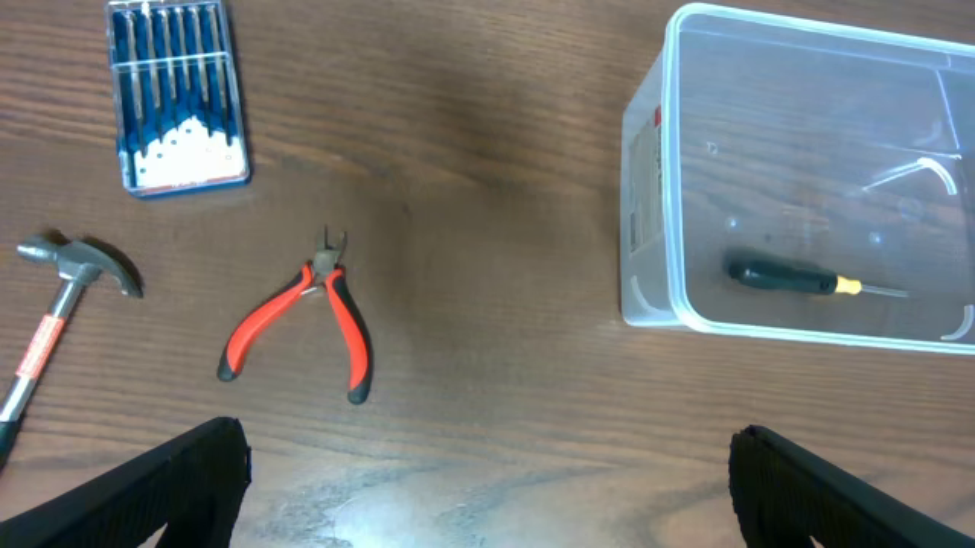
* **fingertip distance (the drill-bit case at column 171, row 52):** 35.6 cm
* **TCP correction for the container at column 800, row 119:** 23.8 cm right, 1.3 cm up
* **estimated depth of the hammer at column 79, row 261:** 28.4 cm
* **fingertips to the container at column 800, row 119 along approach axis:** 32.3 cm
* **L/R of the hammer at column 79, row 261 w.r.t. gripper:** left
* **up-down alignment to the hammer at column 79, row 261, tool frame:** 4.6 cm down
